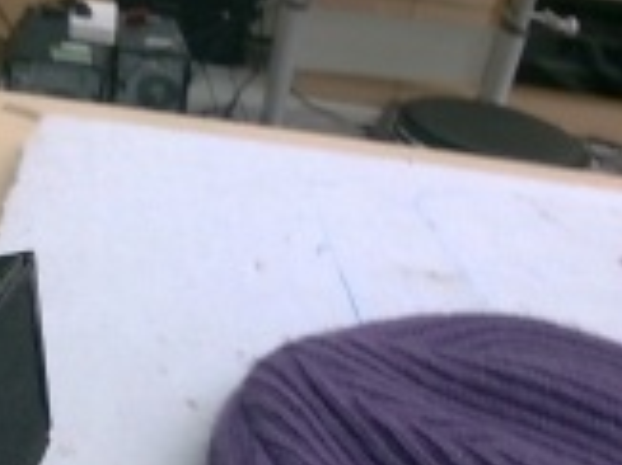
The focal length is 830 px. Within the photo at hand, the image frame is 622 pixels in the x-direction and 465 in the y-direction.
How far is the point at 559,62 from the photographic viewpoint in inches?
112.41

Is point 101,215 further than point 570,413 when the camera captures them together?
Yes

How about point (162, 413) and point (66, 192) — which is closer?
point (162, 413)

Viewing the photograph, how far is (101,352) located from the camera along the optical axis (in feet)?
0.792

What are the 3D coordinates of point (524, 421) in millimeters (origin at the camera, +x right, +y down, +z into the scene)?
(57, 51, 223)

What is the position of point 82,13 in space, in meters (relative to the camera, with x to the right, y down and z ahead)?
(-0.445, -0.425, 1.596)

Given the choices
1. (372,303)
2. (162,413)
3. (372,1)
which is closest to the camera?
(162,413)

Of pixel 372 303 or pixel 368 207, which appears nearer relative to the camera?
pixel 372 303

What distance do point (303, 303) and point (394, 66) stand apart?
1801 millimetres

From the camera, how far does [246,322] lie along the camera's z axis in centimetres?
27.2

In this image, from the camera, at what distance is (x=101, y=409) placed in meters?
0.219

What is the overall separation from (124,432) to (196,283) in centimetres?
8.3

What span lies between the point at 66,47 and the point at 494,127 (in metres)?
0.754

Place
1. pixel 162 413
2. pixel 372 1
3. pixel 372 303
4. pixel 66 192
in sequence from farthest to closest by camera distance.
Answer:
1. pixel 372 1
2. pixel 66 192
3. pixel 372 303
4. pixel 162 413

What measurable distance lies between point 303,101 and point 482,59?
69.7cm

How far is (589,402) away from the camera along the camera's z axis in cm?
22.8

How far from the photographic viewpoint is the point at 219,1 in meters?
2.785

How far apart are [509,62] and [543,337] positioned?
191.1 cm

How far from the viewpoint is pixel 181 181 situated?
1.198ft

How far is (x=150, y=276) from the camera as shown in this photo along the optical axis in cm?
28.6

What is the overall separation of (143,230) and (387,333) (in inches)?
4.60

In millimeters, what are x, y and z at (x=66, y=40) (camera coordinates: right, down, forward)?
(-447, -351, 1499)

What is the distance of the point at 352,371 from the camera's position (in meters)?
0.219
